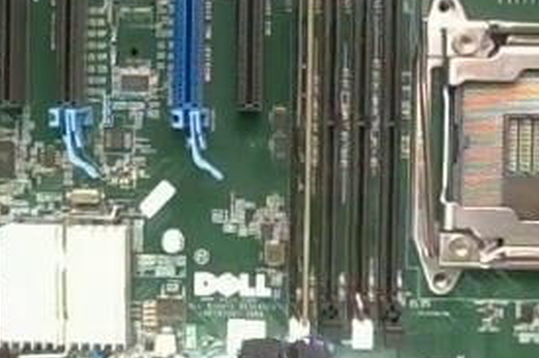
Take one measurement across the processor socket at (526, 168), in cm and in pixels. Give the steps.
Physical span ≈ 8.4 cm
Endpoints: (525, 268), (528, 21)
Span in pixels = sqrt((528 - 525)^2 + (268 - 21)^2) = 247 px
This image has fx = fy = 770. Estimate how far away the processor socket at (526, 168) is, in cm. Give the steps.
Distance = focal length * physical span / span in pixels = 770 * 8.4 / 247 = 26.2 cm
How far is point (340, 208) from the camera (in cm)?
26.4
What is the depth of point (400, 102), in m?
0.263
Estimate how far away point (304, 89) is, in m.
0.261
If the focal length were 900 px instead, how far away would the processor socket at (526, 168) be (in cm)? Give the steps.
Distance = focal length * physical span / span in pixels = 900 * 8.4 / 247 = 30.6 cm
